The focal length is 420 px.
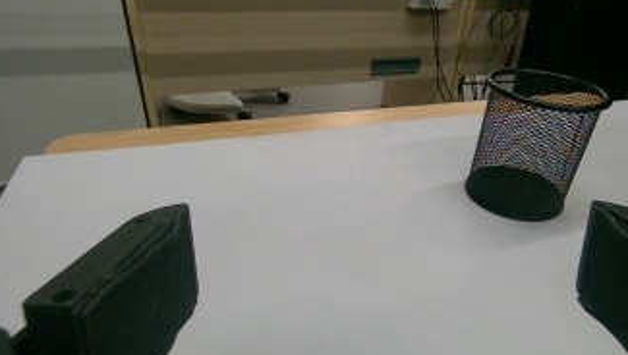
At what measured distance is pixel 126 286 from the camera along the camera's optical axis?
0.222ft

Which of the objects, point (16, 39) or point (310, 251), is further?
point (16, 39)

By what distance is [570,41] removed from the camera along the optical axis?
1292 millimetres

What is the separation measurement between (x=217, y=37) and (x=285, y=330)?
1296 millimetres

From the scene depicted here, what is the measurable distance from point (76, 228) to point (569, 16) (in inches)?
57.52

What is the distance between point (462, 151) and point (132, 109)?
120.5cm

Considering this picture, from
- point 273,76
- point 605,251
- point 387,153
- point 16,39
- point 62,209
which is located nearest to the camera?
point 605,251

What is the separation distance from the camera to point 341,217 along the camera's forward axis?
325 mm

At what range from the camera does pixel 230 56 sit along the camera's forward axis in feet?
4.66

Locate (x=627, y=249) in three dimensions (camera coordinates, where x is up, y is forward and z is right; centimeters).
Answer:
(-1.4, 7.5, 5.9)

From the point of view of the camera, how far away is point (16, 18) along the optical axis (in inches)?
46.24

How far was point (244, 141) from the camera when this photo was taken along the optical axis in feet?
1.44

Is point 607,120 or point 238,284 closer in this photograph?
point 238,284

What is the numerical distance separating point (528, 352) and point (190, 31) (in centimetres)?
134.6

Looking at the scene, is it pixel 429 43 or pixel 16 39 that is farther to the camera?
pixel 429 43

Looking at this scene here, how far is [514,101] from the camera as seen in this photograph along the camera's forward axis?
29.1cm

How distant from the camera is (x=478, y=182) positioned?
1.117 feet

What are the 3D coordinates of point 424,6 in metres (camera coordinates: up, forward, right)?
(0.610, 1.498, 0.396)

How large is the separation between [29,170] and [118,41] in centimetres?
103.1

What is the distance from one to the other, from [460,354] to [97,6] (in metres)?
1.33

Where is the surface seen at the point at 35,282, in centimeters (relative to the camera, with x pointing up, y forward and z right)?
(-6.3, 25.8, -16.6)

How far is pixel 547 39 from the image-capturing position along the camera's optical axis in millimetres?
1368

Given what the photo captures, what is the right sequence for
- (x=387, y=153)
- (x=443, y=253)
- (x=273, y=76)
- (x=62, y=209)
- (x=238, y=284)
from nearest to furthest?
(x=238, y=284)
(x=443, y=253)
(x=62, y=209)
(x=387, y=153)
(x=273, y=76)
